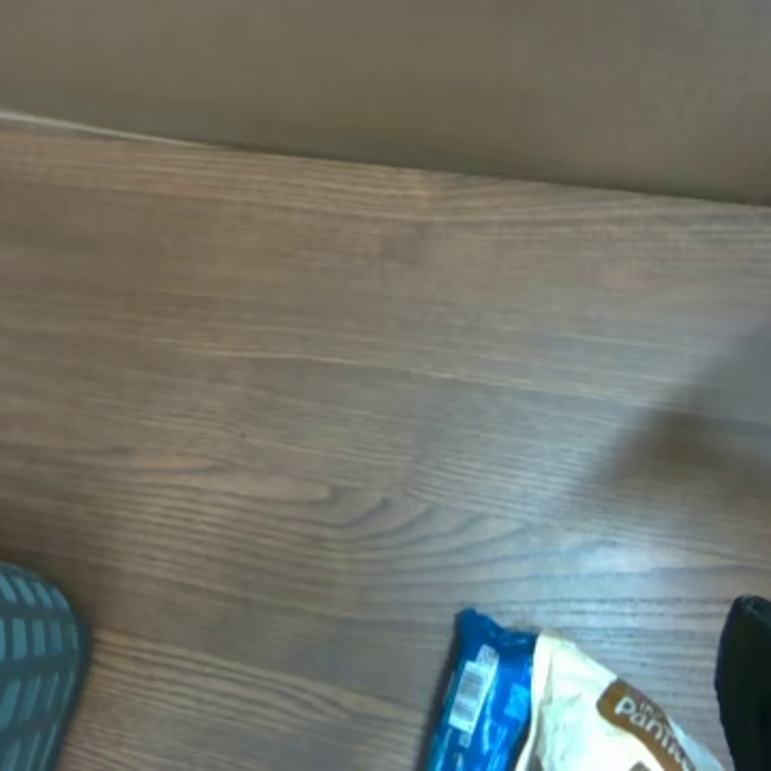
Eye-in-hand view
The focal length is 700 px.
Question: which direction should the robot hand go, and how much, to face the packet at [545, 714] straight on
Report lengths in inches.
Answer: 4.6 to the right, 10.8 down

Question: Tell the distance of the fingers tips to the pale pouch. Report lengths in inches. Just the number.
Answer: 14.2

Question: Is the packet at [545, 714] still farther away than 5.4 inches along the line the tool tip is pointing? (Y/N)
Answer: Y

